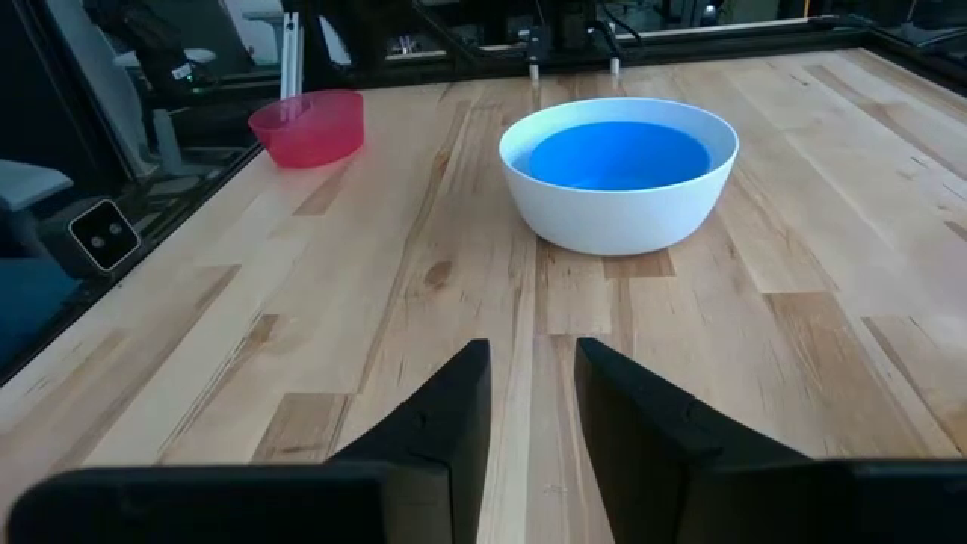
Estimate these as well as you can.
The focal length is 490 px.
lens-to-white bowl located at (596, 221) distance:
30 cm
hand lateral shift for the white bowl:
5 cm to the right
